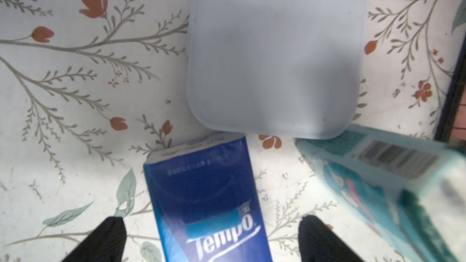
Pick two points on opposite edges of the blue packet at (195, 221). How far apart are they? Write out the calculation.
Real size ≈ 5.0 cm
Edge pixels: (158, 230), (259, 207)
Size in pixels = √((259 - 158)² + (230 - 207)²) = 104 px
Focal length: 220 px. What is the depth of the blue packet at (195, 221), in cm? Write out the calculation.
Depth = focal length · real size / size in pixels = 220 · 5.0 / 104 = 10.6 cm
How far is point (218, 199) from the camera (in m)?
0.105
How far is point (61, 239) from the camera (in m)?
0.125
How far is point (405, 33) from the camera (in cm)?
14.3
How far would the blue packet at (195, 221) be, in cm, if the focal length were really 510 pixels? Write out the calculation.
Depth = focal length · real size / size in pixels = 510 · 5.0 / 104 = 24.5 cm
